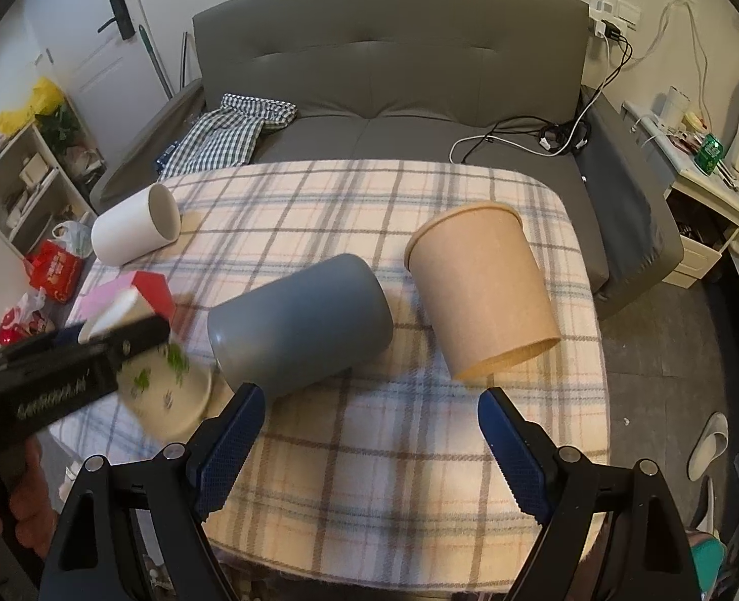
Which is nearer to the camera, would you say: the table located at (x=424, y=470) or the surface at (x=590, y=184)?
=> the table located at (x=424, y=470)
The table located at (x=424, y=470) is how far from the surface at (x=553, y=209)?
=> 28.1 cm
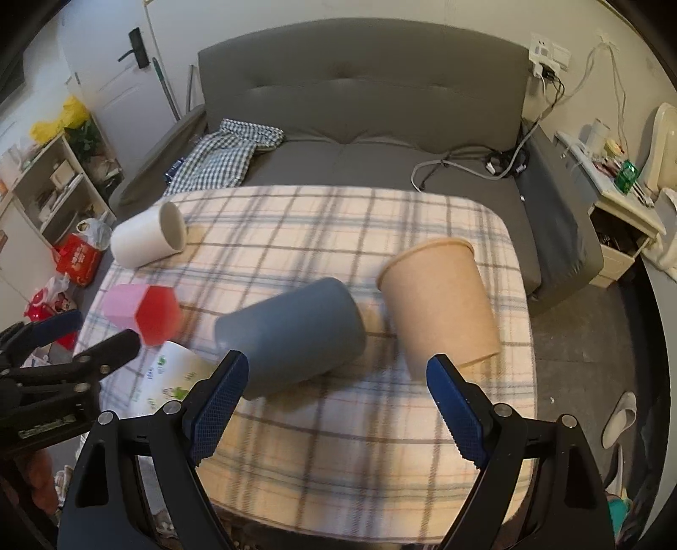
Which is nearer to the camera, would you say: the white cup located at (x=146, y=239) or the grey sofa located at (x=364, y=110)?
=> the white cup
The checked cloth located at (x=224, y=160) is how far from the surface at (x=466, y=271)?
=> 78.0 cm
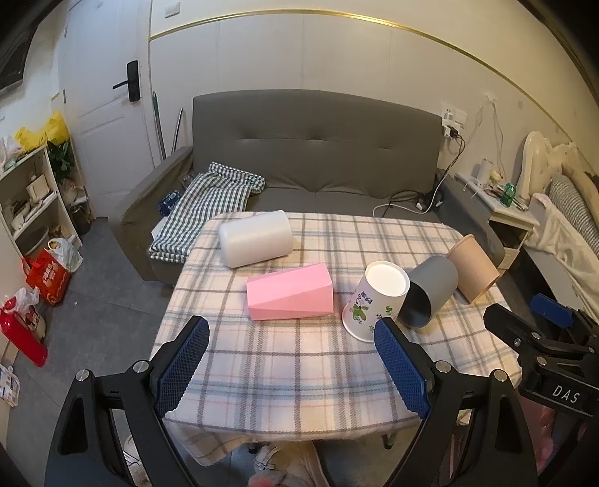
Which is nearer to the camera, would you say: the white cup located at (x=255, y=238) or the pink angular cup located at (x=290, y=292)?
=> the pink angular cup
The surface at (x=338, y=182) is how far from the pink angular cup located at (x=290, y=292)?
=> 83.3 cm
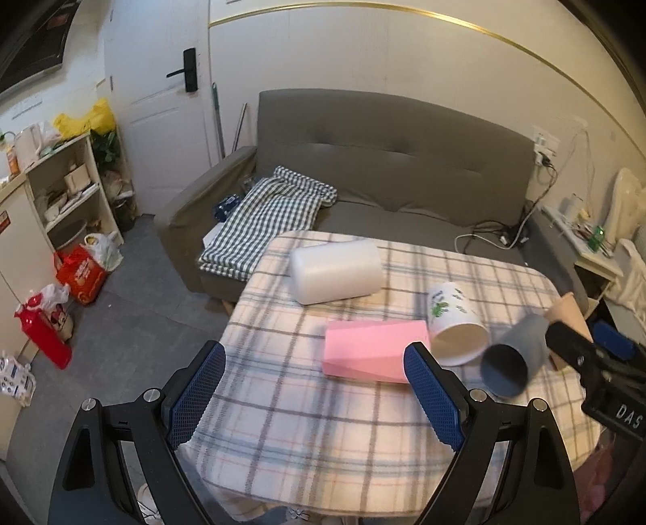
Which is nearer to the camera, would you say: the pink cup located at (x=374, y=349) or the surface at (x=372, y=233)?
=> the pink cup located at (x=374, y=349)
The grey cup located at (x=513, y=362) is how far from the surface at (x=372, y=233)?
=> 61.6 cm
